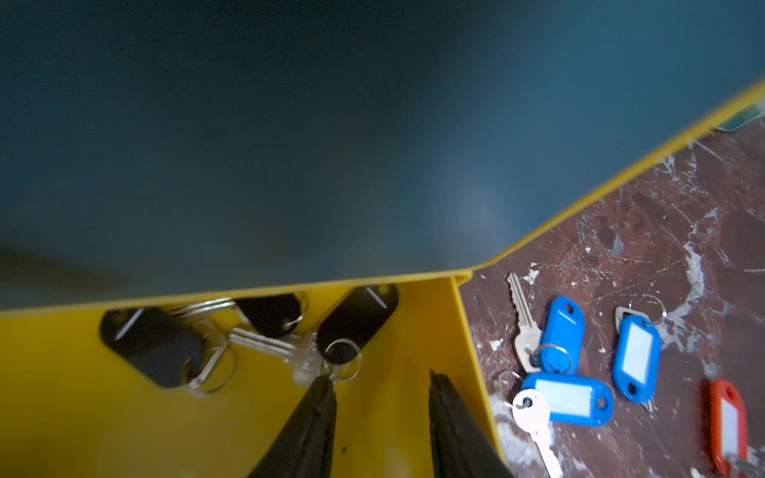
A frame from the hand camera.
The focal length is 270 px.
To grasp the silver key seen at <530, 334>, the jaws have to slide right.
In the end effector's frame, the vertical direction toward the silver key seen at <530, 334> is down.
